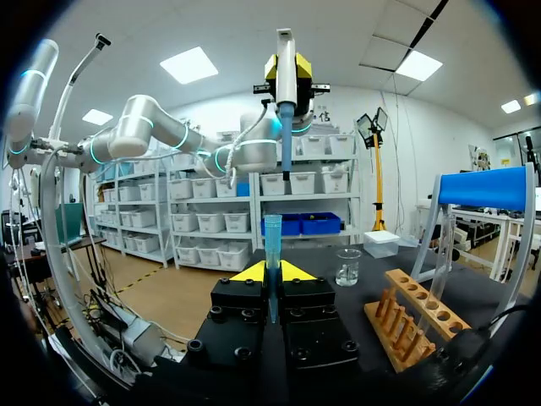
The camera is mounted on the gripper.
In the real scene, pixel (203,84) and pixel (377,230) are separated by two hundred ninety-nine centimetres, point to point.
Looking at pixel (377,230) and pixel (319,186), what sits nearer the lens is pixel (377,230).
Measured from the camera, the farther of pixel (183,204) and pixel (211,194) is pixel (183,204).
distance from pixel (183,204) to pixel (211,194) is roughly eighty-six centimetres
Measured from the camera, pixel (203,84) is two hundred eight centimetres away.
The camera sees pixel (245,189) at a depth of one hundred ninety-eight centimetres.
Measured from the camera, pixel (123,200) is two hundred nineteen centimetres away.
